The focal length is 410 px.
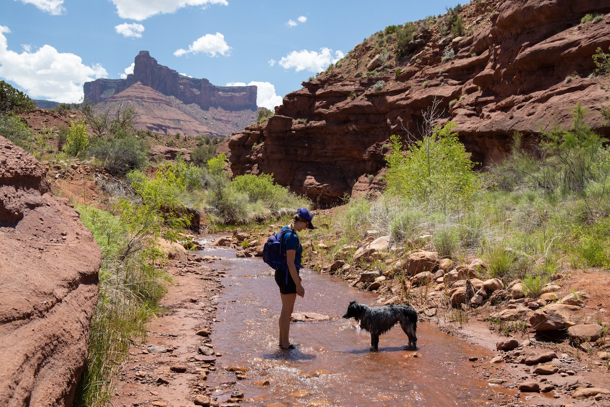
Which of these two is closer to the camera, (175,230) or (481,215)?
(175,230)

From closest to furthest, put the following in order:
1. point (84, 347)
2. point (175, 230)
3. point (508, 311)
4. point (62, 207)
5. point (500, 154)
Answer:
1. point (84, 347)
2. point (62, 207)
3. point (508, 311)
4. point (175, 230)
5. point (500, 154)

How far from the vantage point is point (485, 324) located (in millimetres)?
5867

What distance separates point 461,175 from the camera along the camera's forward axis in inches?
493

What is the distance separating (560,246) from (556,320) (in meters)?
2.96

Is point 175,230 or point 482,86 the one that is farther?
point 482,86

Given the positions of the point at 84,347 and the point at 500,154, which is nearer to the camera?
the point at 84,347

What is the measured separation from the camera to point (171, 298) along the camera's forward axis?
23.9 ft

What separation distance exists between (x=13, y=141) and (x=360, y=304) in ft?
42.1

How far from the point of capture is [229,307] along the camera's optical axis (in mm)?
7289

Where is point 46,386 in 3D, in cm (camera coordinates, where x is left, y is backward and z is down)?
(141, -224, 100)

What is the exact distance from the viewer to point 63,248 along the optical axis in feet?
11.2

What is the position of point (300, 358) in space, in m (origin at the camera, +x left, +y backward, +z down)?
(0.05, -4.92, 1.86)

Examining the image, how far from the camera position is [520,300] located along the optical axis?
5.98 m

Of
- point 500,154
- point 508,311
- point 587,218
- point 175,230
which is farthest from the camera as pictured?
point 500,154

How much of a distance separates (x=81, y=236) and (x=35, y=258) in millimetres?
921

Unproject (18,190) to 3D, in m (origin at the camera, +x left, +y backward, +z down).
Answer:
(2.45, -3.50, -0.11)

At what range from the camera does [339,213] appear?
52.6ft

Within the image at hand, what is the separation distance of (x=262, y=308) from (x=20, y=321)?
5.13m

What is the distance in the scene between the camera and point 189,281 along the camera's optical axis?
29.4 ft

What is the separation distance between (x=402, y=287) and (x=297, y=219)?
112 inches

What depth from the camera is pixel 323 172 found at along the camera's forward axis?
116 feet

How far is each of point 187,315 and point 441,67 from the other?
26.9m
